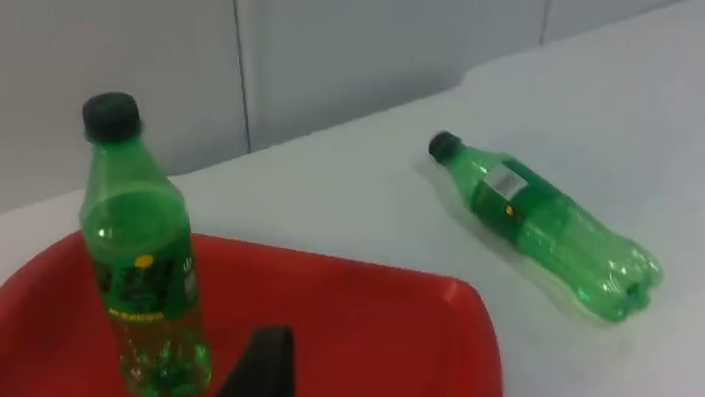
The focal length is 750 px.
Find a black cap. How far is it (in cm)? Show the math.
Position in the image: (111, 117)
Edge pixels: (84, 123), (138, 111)
Apparent size = √((138 - 84)² + (123 - 111)²) = 55 px
Actual size ≈ 2.9 cm
Depth = focal length × actual size / apparent size = 750 × 2.9 / 55 = 39.5 cm
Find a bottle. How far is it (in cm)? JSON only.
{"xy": [610, 271], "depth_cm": 57.0}
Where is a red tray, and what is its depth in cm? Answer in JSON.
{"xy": [399, 356], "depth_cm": 56.3}
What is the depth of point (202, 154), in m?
0.787
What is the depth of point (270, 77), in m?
0.772
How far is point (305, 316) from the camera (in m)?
0.596
